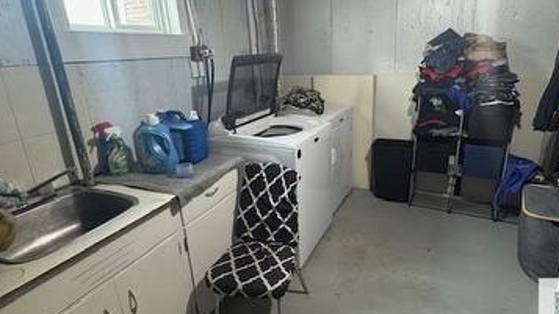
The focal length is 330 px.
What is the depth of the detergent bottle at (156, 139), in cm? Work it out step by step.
Edges: (155, 112), (155, 173)
True span ≈ 32.0 cm
Span in pixels = 173 − 112 = 61 px
Depth = focal length × true span / span in pixels = 330 × 32.0 / 61 = 173.1 cm
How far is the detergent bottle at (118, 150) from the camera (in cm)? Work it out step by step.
Edges: (115, 126), (120, 174)
True span ≈ 25.3 cm
Span in pixels = √((120 − 115)² + (174 − 126)²) = 48 px
Depth = focal length × true span / span in pixels = 330 × 25.3 / 48 = 173.9 cm
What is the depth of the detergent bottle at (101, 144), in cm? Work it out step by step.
Edges: (102, 121), (97, 172)
True span ≈ 26.7 cm
Span in pixels = √((102 − 97)² + (172 − 121)²) = 51 px
Depth = focal length × true span / span in pixels = 330 × 26.7 / 51 = 172.8 cm
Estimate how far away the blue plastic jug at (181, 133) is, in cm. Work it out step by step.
Edges: (168, 109), (196, 163)
True span ≈ 34.4 cm
Span in pixels = √((196 − 168)² + (163 − 109)²) = 61 px
Depth = focal length × true span / span in pixels = 330 × 34.4 / 61 = 186.1 cm
